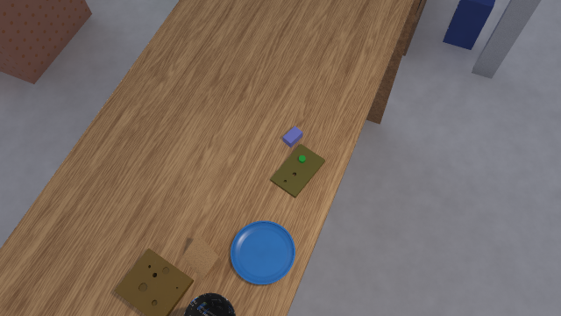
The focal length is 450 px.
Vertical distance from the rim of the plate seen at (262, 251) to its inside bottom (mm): 9 millimeters
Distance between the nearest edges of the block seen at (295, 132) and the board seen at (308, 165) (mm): 13 millimeters
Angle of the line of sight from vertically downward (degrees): 27°
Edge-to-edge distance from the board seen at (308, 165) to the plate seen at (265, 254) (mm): 74 millimeters
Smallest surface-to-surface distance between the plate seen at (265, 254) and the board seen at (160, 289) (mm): 85 millimeters
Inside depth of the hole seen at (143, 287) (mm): 5 millimeters
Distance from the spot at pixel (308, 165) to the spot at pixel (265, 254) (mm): 225 millimeters
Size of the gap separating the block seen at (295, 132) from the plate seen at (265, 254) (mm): 192 millimeters
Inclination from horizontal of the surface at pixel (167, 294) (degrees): 0°
